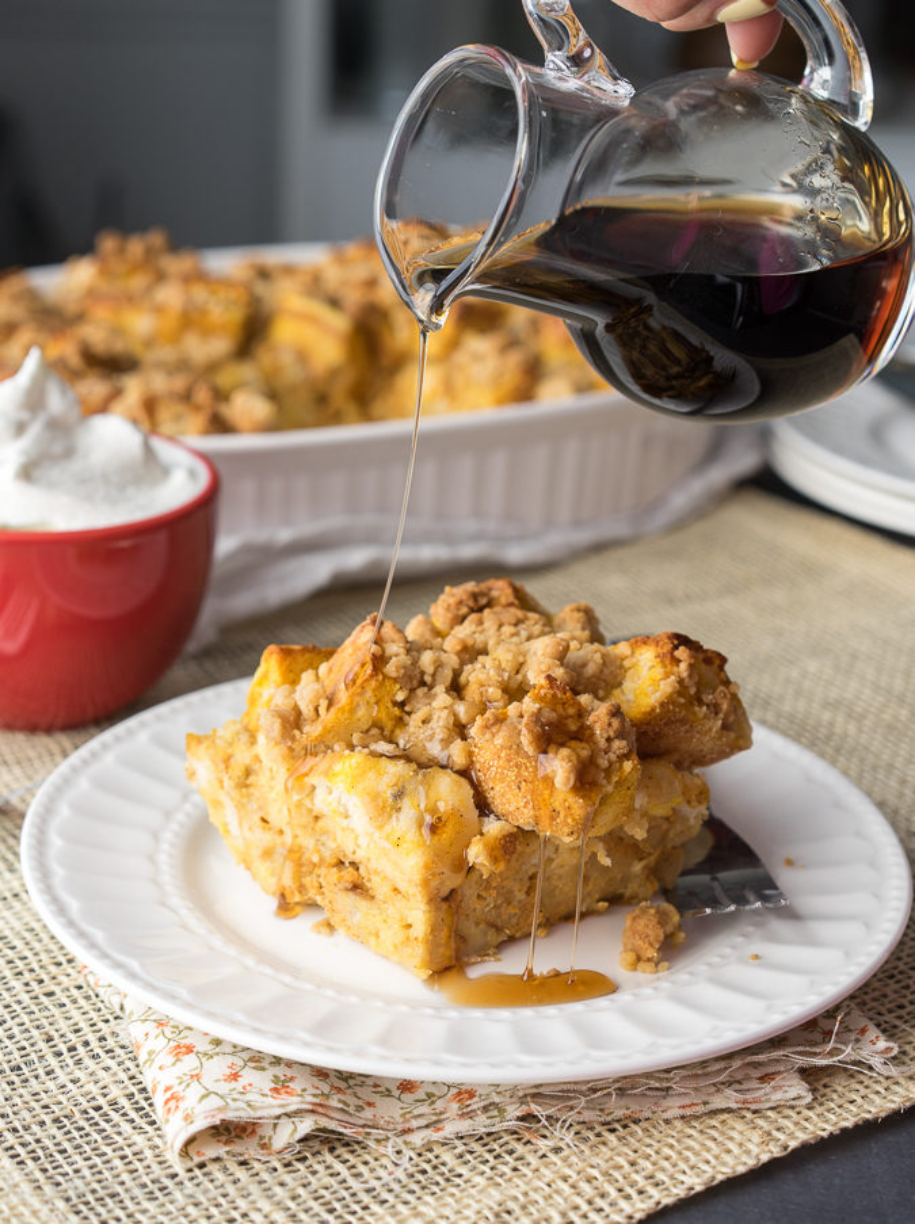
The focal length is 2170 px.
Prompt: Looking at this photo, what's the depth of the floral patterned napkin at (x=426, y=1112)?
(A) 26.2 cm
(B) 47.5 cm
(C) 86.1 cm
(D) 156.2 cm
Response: B

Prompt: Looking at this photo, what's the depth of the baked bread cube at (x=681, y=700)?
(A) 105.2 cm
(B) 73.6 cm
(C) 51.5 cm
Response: C

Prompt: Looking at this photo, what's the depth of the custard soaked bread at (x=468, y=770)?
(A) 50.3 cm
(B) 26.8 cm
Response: A

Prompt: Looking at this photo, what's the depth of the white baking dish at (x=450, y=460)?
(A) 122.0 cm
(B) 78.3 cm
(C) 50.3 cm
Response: B

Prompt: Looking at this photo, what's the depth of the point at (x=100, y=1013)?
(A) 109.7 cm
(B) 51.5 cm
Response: B

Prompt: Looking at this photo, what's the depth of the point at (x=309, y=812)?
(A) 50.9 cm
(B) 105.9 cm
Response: A

